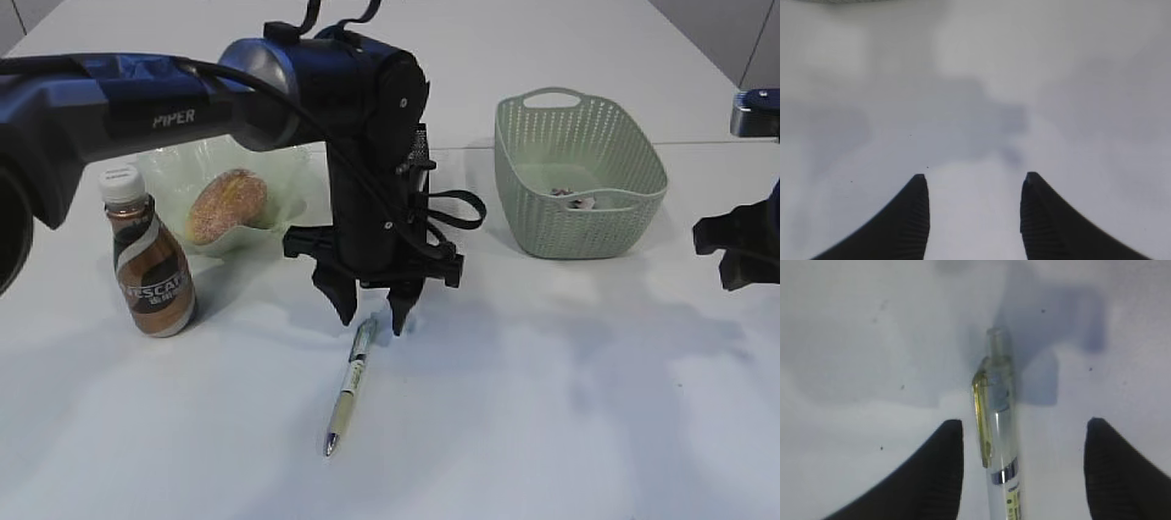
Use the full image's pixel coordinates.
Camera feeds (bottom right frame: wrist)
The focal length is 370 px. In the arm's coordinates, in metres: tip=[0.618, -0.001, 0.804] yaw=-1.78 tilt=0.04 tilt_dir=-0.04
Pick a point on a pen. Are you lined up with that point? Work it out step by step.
Pen: at (1000, 437)
Spot straight below the gripper: (1023, 407)
Offset right in the picture ≈ -0.009 m
Offset up in the picture ≈ -0.008 m
Picture right, in the arm's axes = (cos(yaw), sin(yaw)) = (cos(-1.78), sin(-1.78)) = (-0.208, -0.978)
Picture up, in the arm's axes = (-sin(yaw), cos(yaw)) = (0.978, -0.208)
Move = offset right × picture right + offset up × picture up = -0.009 × (-0.208, -0.978) + (-0.008) × (0.978, -0.208) = (-0.006, 0.010) m
New position = tip + move = (0.618, -0.001) + (-0.006, 0.010) = (0.612, 0.009) m
Length of the move = √((-0.006)² + 0.010²) = 0.012 m
Lined up (within 0.02 m)? 0.012 < 0.02, so yes
